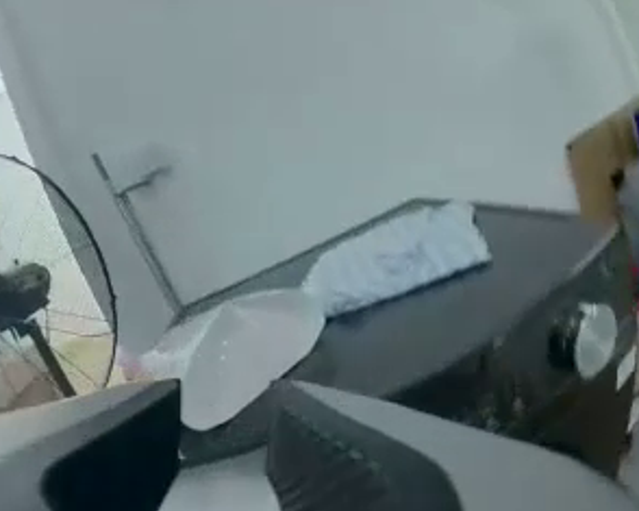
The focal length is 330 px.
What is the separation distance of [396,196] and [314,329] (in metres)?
0.777

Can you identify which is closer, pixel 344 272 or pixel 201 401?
pixel 201 401

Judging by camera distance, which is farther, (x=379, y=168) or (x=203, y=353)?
(x=379, y=168)

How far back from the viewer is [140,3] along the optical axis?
74.6 cm

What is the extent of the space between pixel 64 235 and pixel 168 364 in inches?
32.90

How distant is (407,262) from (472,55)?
0.979m

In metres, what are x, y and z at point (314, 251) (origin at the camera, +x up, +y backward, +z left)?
(0.009, -0.728, 0.011)

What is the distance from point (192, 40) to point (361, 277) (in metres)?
0.884

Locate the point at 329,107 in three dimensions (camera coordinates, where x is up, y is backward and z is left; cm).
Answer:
(43.6, -93.7, -4.3)

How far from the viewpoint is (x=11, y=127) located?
0.967 meters

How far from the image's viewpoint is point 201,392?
26.5 cm

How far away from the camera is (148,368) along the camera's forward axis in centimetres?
34.4

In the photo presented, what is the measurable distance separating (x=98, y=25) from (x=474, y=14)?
4.150 feet

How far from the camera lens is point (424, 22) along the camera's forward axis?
941 mm

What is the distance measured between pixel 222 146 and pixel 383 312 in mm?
744

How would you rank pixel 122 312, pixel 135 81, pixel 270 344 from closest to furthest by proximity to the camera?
pixel 270 344, pixel 135 81, pixel 122 312

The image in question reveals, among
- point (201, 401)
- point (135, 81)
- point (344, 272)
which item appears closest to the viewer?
point (201, 401)

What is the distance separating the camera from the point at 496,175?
42.81 inches

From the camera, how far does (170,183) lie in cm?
88.9

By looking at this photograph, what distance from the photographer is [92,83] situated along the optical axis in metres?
0.769

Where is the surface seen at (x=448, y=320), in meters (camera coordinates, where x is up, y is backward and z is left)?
(-0.060, -0.306, -0.119)

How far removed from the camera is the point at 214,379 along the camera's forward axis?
27.3 centimetres
